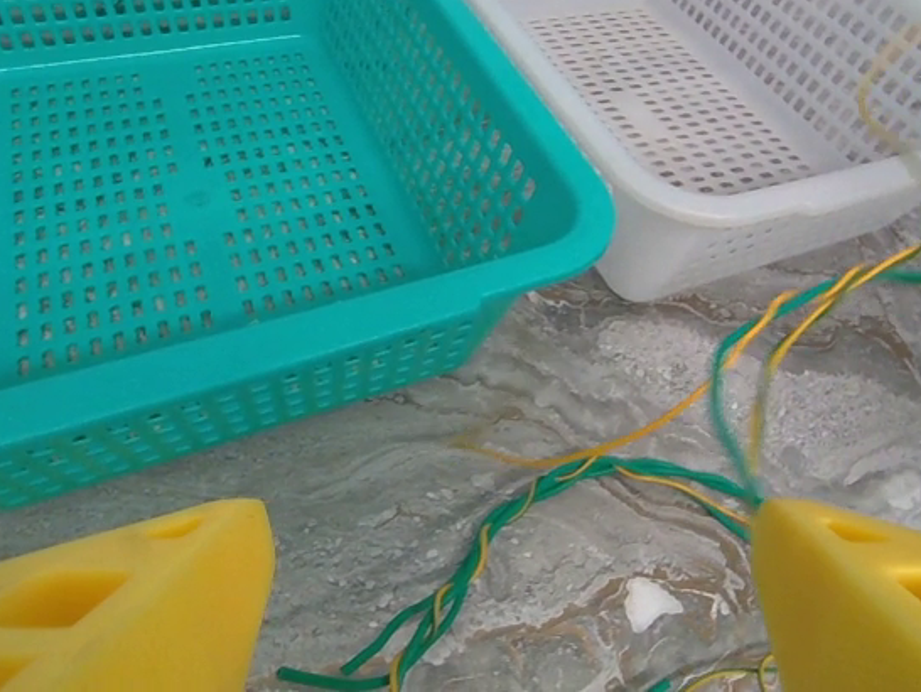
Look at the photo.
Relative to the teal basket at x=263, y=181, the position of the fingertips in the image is lower.
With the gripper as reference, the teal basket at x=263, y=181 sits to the left.
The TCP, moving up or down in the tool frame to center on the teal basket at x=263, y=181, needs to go 29 mm down.
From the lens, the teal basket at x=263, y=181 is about 352 mm away.
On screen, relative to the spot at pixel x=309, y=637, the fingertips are higher.
